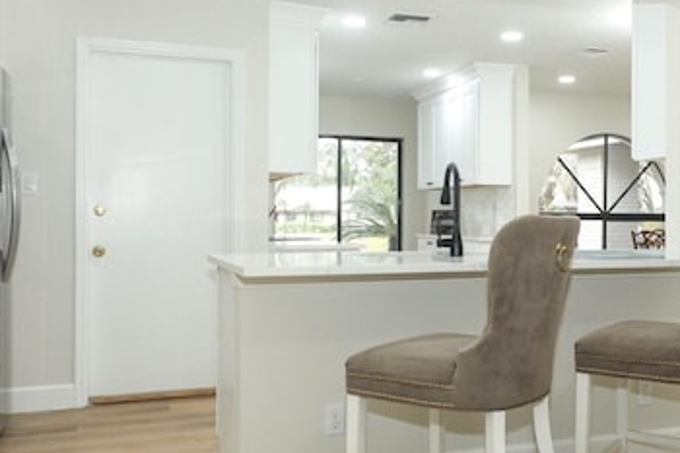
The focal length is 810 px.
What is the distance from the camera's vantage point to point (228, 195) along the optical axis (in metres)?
4.82

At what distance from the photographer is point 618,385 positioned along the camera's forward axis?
302 centimetres

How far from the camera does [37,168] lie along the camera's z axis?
453 cm

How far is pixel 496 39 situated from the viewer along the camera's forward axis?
575 centimetres

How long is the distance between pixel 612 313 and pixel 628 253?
0.92 feet

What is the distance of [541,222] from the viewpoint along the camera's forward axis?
7.01 feet

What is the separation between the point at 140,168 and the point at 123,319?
2.81ft

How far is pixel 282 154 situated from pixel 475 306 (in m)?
2.31

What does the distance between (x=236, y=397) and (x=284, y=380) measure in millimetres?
175

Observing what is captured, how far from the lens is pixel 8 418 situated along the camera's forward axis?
14.0ft

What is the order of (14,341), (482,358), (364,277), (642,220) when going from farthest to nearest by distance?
(642,220), (14,341), (364,277), (482,358)

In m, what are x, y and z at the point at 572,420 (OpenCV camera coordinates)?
(0.92, 0.77, 3.12)

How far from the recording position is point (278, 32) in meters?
5.08

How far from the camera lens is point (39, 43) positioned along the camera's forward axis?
14.8ft

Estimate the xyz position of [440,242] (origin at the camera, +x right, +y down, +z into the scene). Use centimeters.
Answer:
(47, 7, 377)

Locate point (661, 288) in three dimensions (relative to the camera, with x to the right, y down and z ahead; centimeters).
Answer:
(133, 26, 322)

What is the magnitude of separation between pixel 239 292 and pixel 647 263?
153cm

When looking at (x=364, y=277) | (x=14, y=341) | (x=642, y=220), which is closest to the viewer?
(x=364, y=277)

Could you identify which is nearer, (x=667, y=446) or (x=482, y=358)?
(x=482, y=358)

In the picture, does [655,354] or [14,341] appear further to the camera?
[14,341]

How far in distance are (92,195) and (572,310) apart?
2.77 meters

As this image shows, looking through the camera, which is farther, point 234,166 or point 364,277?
point 234,166

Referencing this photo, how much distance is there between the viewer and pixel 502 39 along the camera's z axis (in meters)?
5.74
